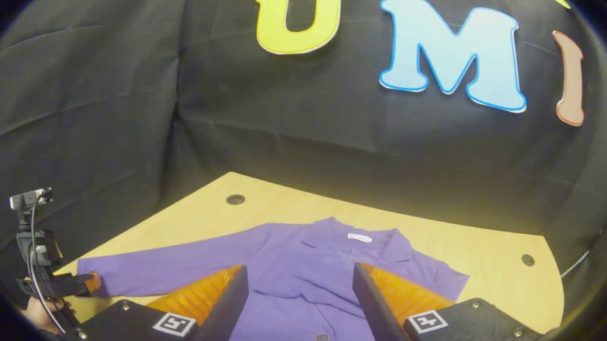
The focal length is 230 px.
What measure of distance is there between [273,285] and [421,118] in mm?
483

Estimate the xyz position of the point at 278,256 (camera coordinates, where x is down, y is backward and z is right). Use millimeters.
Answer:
(187, -406, -47)

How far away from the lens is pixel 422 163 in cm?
48.5

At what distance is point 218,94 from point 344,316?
80.7 cm

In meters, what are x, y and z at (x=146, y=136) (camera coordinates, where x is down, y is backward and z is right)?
(-0.163, -0.780, -0.654)

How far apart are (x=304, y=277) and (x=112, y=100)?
3.041 feet

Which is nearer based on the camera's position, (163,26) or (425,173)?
(425,173)

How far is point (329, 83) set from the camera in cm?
54.2

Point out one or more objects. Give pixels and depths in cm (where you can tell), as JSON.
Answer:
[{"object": "purple garment", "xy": [305, 305], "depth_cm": 30.0}, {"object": "black cloth wall", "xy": [80, 107]}, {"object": "long sleeve", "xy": [158, 263], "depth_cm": 34.6}]

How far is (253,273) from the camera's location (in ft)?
1.179

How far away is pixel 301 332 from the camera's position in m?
0.235

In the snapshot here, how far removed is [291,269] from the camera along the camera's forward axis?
0.375 m

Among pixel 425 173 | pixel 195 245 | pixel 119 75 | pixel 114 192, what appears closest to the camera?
pixel 195 245

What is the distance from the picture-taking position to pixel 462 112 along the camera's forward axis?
0.392 meters

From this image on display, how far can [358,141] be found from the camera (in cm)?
55.0

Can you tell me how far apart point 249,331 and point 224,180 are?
567mm

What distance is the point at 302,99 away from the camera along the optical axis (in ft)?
1.943

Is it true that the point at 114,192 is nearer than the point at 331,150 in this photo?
No
